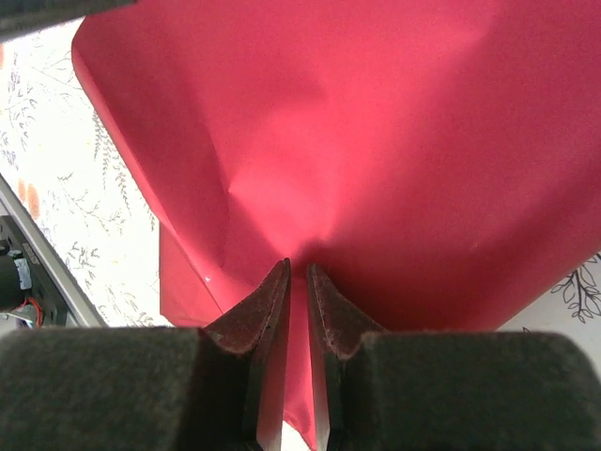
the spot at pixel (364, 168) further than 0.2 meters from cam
No.

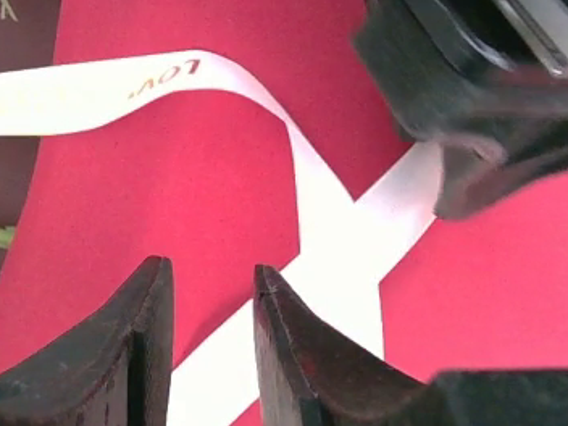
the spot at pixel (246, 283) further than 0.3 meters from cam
No.

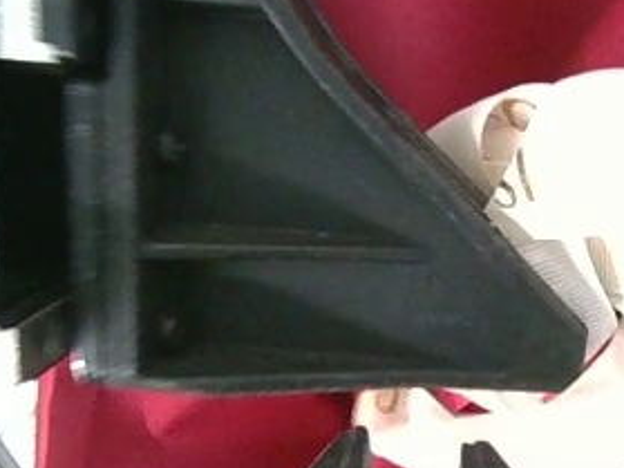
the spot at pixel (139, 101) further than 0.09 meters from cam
Yes.

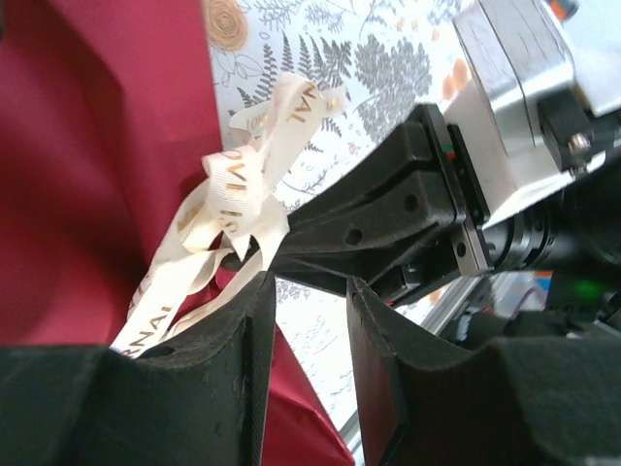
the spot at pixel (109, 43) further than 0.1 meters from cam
Yes.

